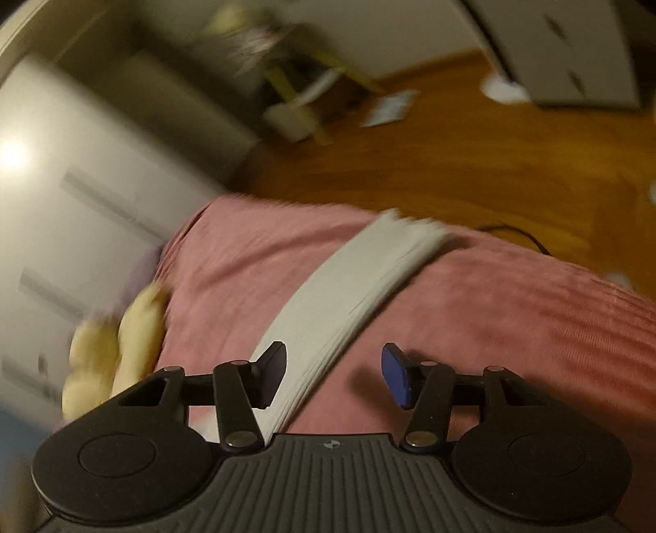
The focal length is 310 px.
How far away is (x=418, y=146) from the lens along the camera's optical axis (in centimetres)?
112.4

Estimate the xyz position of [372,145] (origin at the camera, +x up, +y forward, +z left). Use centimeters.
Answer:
(63.7, 138.5, -19.5)

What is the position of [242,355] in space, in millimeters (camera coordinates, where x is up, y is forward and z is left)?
(-79, 292, 90)

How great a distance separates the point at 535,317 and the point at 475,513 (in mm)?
132

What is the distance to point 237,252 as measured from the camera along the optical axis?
1.353ft

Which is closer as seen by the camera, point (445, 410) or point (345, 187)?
point (445, 410)

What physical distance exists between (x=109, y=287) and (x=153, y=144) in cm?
103.5

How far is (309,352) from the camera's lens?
0.700 feet

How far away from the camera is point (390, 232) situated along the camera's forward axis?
0.24 m

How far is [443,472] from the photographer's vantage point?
4.6cm

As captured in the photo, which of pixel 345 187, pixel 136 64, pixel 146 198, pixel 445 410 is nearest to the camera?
pixel 445 410

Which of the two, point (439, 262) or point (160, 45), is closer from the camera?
point (439, 262)

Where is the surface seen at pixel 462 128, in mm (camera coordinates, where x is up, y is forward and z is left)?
(564, 988, -494)

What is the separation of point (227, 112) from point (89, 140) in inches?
78.79

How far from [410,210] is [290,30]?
140.9 centimetres

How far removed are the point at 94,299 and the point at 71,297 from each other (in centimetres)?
19.8

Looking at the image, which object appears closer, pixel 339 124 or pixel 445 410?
pixel 445 410

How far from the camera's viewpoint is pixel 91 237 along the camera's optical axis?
5.218 feet

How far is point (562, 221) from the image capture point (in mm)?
583

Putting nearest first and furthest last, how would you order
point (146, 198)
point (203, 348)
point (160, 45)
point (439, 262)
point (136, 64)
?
point (439, 262)
point (203, 348)
point (146, 198)
point (160, 45)
point (136, 64)

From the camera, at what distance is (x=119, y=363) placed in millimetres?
672

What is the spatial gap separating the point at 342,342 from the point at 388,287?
48 mm

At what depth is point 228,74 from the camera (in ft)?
7.59
